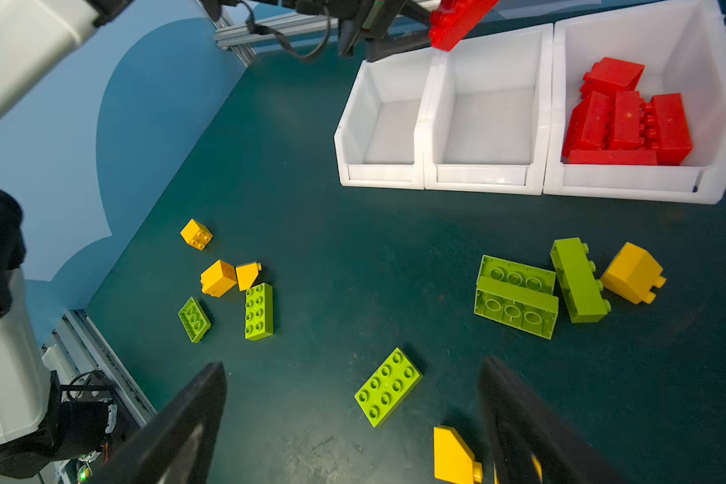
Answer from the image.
What left-right shift would put the TCP in line with the yellow lego at (630,278)? Answer in a sentence.
Answer:
That's 236mm to the right.
The yellow lego at (630,278) — how far ahead of the fingertips along the approach axis? Tell me briefly.
Answer:
Around 134mm to go.
